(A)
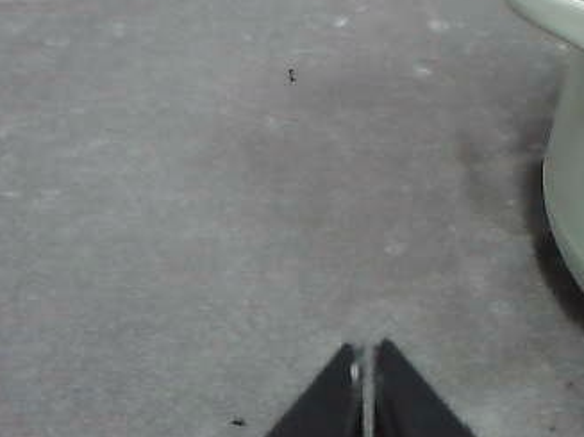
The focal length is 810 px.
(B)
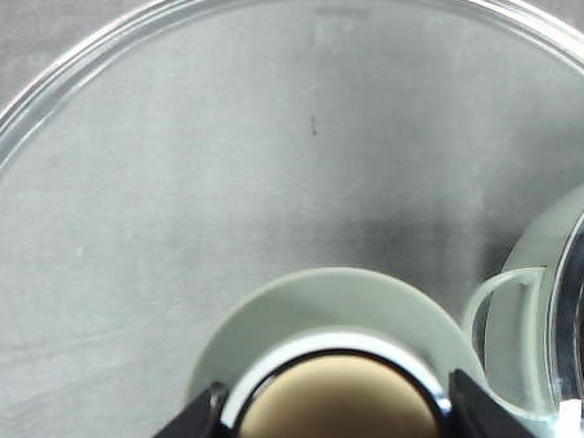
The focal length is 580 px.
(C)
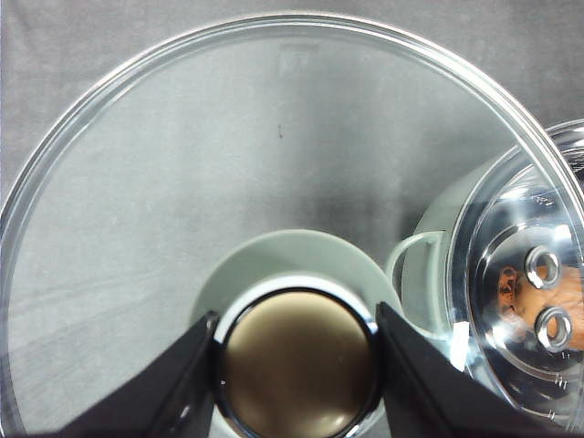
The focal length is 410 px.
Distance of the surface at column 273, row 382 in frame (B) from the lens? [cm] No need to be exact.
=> 10 cm
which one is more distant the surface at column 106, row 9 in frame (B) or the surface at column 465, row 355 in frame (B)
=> the surface at column 106, row 9 in frame (B)
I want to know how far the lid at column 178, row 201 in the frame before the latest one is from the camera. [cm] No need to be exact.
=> 44 cm
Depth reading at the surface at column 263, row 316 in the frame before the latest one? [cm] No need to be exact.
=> 12 cm
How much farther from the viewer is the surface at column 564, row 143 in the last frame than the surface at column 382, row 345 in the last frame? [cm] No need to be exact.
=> 20 cm
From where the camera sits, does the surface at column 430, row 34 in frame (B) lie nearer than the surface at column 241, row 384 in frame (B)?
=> no
